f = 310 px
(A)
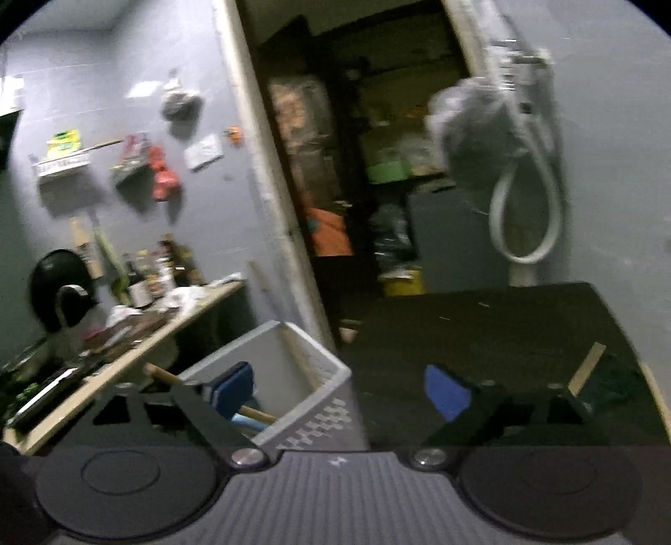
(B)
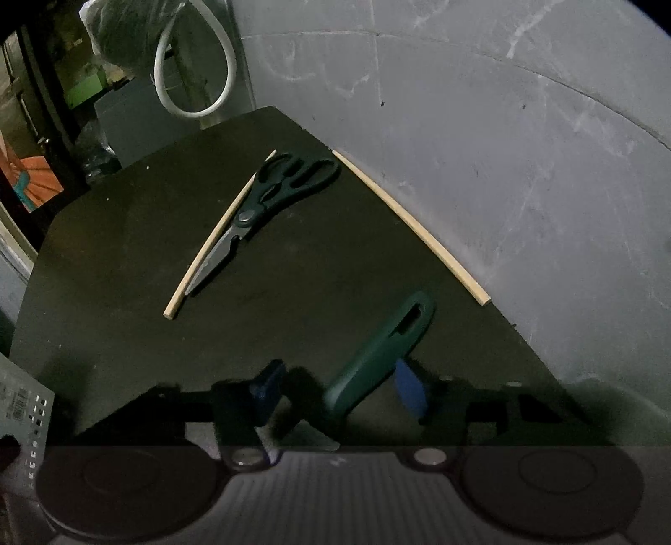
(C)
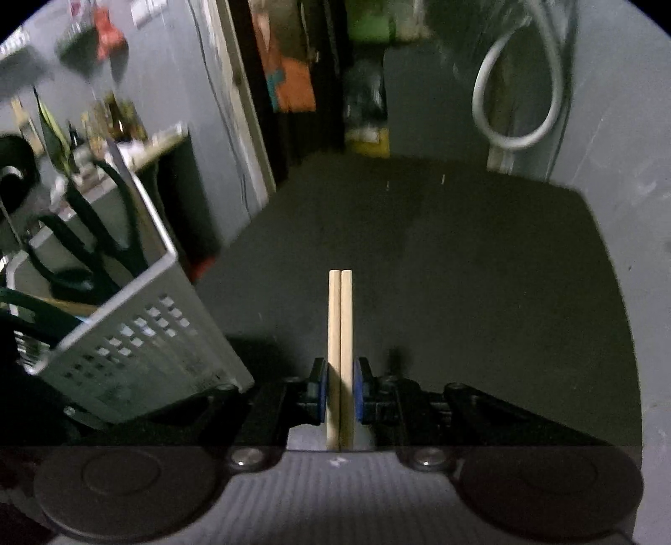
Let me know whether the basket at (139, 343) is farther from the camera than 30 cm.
Nope
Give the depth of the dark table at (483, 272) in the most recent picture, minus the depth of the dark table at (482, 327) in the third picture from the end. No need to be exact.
-18 cm
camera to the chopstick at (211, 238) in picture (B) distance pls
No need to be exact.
25 cm
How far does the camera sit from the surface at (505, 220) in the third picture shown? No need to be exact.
35 cm
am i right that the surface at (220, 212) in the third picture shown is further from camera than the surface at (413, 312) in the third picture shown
Yep
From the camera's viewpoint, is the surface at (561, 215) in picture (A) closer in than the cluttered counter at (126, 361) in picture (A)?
Yep
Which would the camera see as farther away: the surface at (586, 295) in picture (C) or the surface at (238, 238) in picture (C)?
The surface at (238, 238) in picture (C)
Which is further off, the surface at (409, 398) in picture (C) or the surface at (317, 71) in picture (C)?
The surface at (317, 71) in picture (C)
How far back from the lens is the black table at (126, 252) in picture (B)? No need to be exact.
27 cm
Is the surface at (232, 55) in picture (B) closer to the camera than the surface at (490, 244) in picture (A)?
Yep
